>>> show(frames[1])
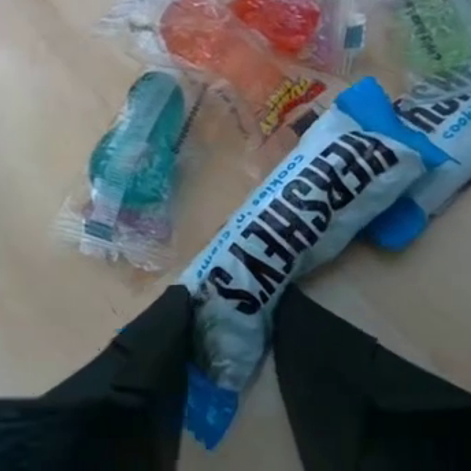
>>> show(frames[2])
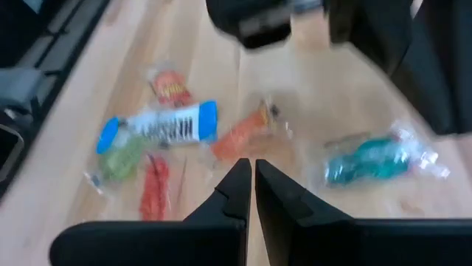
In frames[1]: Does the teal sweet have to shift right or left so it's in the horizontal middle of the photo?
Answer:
Right
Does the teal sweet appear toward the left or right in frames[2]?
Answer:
Right
